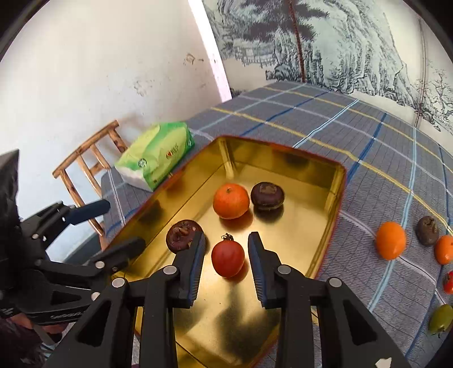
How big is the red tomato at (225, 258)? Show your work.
Real span ≈ 3.3 cm
Edge pixels: (214, 270), (240, 244)
Span in the image = √((240 − 214)² + (270 − 244)²) = 37 px
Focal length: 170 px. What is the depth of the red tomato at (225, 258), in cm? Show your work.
Depth = focal length × real span / span in the image = 170 × 3.3 / 37 = 15.2 cm
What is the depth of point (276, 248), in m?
0.166
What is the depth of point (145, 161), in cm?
26.2
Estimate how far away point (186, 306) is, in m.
0.067
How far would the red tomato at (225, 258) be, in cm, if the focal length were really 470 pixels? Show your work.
Depth = focal length × real span / span in the image = 470 × 3.3 / 37 = 41.9 cm
